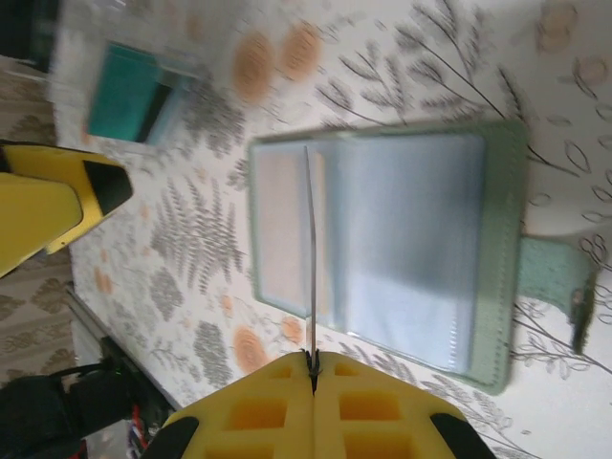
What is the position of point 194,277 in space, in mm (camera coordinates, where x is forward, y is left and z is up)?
(318, 97, -41)

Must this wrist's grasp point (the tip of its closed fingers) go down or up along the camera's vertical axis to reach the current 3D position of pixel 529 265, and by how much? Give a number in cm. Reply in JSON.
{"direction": "up", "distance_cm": 2.3}

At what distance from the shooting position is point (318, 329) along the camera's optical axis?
216mm

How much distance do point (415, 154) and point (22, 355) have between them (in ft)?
2.59

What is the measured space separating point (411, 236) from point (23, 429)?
0.43 m

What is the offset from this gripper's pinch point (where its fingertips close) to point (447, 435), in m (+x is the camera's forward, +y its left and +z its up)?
(-0.037, -0.020, 0.004)

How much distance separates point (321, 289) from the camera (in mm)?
200

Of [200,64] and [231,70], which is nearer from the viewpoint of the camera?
[231,70]

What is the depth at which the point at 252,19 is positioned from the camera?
0.22m

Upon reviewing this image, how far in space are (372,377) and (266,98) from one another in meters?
0.18

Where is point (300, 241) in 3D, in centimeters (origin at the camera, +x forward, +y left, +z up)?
(20.7, 0.4, -0.7)

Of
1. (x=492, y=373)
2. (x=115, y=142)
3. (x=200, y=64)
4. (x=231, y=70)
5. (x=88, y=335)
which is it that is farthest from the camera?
(x=88, y=335)

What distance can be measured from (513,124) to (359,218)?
7.5 cm

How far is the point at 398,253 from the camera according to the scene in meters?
0.17

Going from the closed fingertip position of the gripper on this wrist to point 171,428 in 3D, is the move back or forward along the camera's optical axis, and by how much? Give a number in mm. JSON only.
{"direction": "back", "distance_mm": 34}

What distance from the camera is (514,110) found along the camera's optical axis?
0.13 metres

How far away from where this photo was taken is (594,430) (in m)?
0.13

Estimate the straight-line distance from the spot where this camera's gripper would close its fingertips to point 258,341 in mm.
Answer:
179

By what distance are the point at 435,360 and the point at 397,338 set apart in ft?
0.06

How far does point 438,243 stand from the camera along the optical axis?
152 mm

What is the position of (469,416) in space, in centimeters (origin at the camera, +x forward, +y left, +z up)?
(15.8, -6.9, -8.0)

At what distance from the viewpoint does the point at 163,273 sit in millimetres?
363

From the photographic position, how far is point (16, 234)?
0.13m

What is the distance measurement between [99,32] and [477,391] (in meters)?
0.30

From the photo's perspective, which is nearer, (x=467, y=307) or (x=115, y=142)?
(x=467, y=307)

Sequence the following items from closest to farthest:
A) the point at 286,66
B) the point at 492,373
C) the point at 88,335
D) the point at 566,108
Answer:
the point at 566,108
the point at 492,373
the point at 286,66
the point at 88,335
